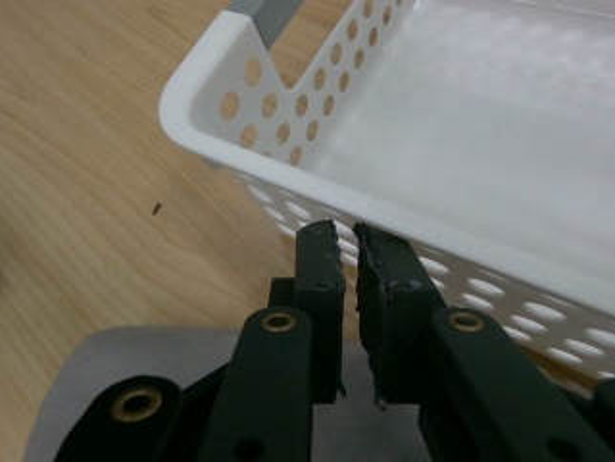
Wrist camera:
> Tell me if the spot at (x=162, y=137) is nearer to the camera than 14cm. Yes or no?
No.
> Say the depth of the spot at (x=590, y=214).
Roughly 13.1cm.
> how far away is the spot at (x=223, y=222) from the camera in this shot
Roughly 18.5cm.
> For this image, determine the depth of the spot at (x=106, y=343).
Roughly 14.1cm.
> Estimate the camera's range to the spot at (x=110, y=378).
Roughly 13.3cm.
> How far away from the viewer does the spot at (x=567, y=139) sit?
Roughly 14.8cm.
